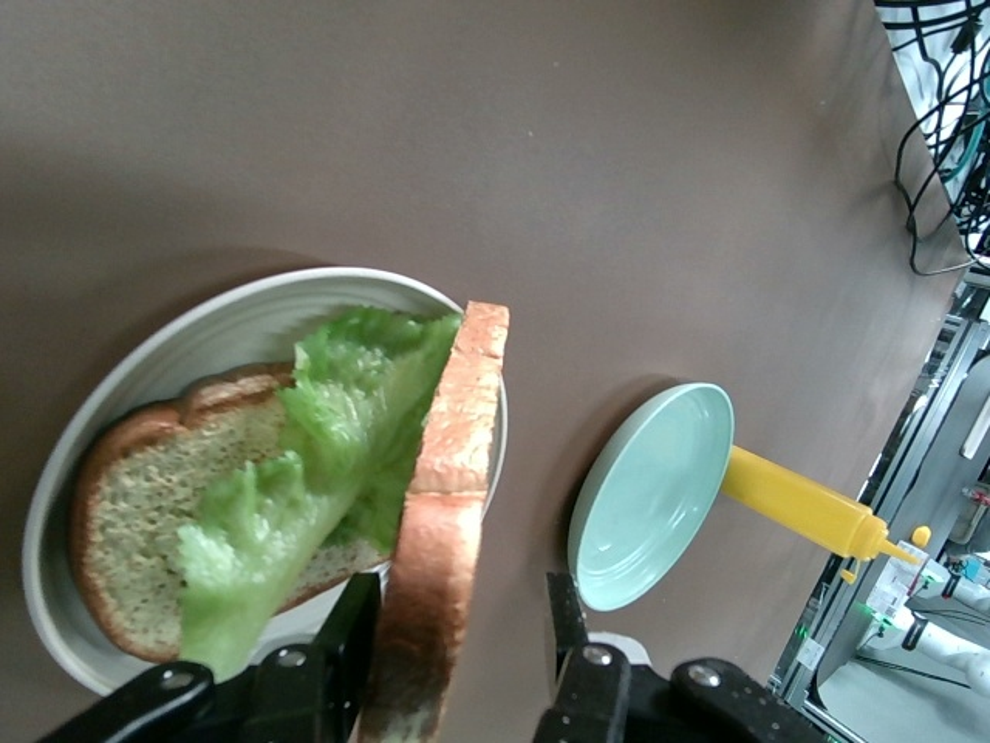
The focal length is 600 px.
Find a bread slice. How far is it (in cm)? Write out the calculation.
Position in the image: (421, 627)
Endpoints: (403, 517), (480, 535)
Span in the image = √((480 - 403)² + (535 - 517)²) = 79 px
Real span ≈ 1.6 cm
Distance from the camera = focal length × real span / span in the image = 600 × 1.6 / 79 = 12.2 cm
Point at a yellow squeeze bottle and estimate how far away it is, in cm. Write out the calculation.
Position in the image: (840, 525)
Endpoints: (808, 538), (831, 491)
Span in the image = √((831 - 808)² + (538 - 491)²) = 52 px
Real span ≈ 4.7 cm
Distance from the camera = focal length × real span / span in the image = 600 × 4.7 / 52 = 54.2 cm
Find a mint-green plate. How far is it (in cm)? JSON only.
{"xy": [655, 479], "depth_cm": 49.9}
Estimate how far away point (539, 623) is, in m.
0.47
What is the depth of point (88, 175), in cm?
17.7
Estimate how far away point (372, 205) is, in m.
0.24
